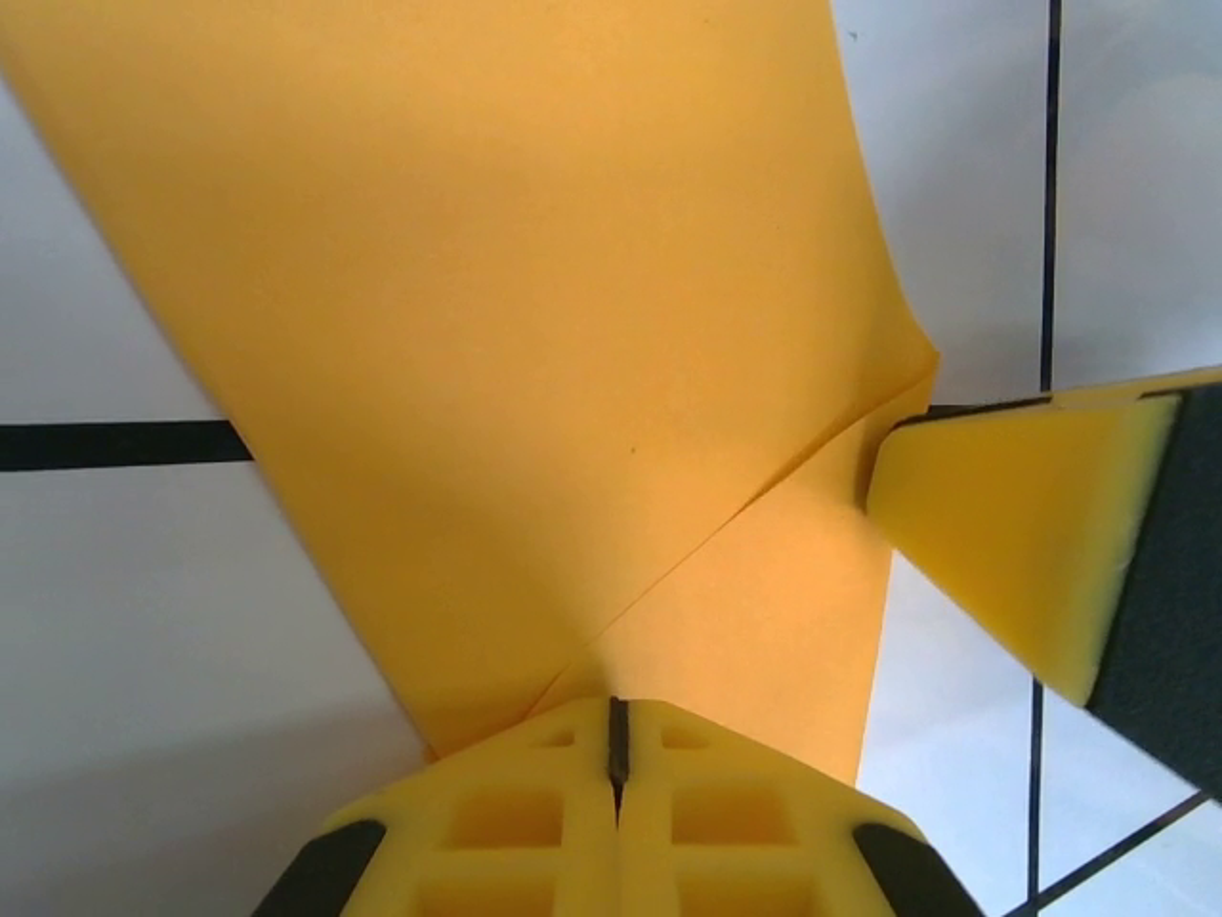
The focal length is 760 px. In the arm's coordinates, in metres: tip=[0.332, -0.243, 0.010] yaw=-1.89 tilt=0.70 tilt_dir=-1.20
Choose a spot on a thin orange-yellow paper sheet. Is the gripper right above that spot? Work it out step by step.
Thin orange-yellow paper sheet: pixel (524, 277)
Going straight down, the gripper lands at: (603, 728)
Error right in the picture: about -0.011 m
Error up in the picture: about 0.056 m
Picture right, in the arm's axes = (cos(yaw), sin(yaw)) = (cos(-1.89), sin(-1.89)) = (-0.314, -0.949)
Picture up, in the arm's axes = (-sin(yaw), cos(yaw)) = (0.949, -0.314)
Move = error right * picture right + error up * picture up = -0.011 * (-0.314, -0.949) + 0.056 * (0.949, -0.314) = (0.057, -0.007) m
Goal = tip + move = (0.332, -0.243) + (0.057, -0.007) = (0.389, -0.250) m
Length of the move = sqrt(0.057^2 + (-0.007)^2) = 0.057 m
Lined up (within 0.02 m)? 0.057 >= 0.02, so no
